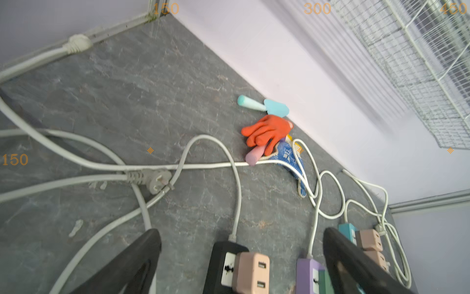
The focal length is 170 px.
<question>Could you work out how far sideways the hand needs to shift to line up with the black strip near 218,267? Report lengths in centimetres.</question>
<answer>left 2.5 cm</answer>
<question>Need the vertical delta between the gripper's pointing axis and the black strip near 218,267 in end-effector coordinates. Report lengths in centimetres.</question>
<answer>down 15.1 cm</answer>
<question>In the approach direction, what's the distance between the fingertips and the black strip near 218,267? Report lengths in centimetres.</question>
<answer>6.9 cm</answer>
